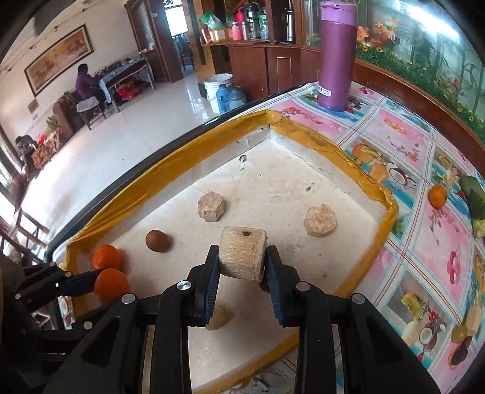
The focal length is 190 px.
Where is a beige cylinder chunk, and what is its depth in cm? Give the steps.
Pixel: (241, 245)
Edges: (239, 278), (244, 227)
Size in the image = √((244 - 239)² + (278 - 227)²) = 51 px
Real size ≈ 3.1 cm
Depth = focal length · real size / size in the image = 190 · 3.1 / 51 = 11.5 cm
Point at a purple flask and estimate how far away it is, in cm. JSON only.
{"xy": [330, 95], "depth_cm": 26.2}
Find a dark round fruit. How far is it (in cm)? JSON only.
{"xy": [157, 240], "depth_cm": 15.6}
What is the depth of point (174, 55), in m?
2.517
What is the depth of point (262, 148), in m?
0.222
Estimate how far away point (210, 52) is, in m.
1.413
